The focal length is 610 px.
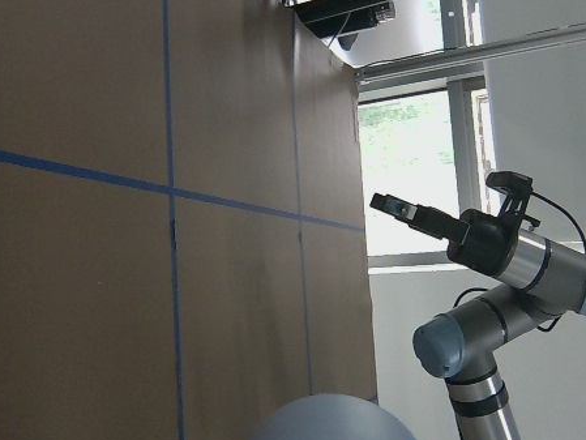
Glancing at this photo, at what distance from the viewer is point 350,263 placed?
4.573ft

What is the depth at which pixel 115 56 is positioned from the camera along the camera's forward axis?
27.53 inches

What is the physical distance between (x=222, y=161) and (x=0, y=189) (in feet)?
1.297

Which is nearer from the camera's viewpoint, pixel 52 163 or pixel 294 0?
pixel 52 163

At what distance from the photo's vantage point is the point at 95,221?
0.648m

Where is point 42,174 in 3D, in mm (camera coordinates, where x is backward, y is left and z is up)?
(-586, 241, 44)

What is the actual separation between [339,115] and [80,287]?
2.970ft

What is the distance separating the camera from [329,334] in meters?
1.236

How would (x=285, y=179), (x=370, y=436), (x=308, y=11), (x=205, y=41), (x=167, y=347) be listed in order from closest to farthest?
(x=370, y=436)
(x=167, y=347)
(x=205, y=41)
(x=285, y=179)
(x=308, y=11)

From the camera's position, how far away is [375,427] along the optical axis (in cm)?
17.6

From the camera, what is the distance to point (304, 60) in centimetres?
122.8

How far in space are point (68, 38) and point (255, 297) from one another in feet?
1.579

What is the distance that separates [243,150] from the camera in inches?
37.82

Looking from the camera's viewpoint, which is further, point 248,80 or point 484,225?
point 248,80

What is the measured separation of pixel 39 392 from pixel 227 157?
0.458 meters

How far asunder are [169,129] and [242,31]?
0.953 ft

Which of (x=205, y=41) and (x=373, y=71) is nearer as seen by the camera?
(x=205, y=41)

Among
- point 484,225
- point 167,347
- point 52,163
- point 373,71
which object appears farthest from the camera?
point 373,71

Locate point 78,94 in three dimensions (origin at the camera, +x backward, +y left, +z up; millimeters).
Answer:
(-639, 224, 131)

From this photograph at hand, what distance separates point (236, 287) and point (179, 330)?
15.9 centimetres

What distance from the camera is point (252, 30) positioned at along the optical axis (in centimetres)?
102.3

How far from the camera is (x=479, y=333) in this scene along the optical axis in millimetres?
825

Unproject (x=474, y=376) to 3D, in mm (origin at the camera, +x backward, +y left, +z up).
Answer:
(-830, -250, -216)
